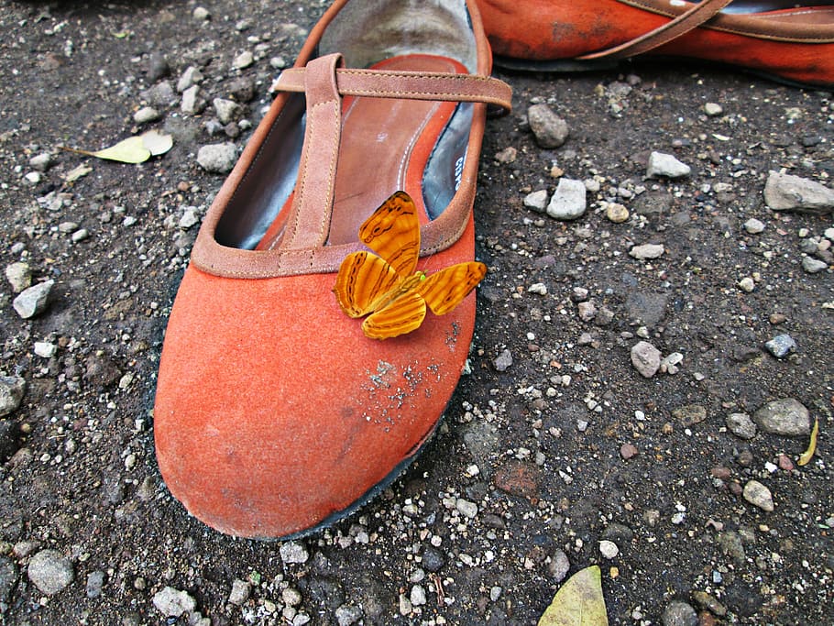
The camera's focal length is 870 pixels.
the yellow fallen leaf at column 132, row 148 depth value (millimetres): 353
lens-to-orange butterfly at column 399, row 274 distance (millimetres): 249
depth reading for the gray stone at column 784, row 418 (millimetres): 263
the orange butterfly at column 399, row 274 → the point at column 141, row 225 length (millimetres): 128
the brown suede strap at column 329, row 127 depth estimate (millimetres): 270
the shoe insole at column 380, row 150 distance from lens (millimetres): 313
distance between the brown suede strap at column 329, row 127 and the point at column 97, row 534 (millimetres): 139
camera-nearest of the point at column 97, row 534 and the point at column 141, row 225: point at column 97, row 534
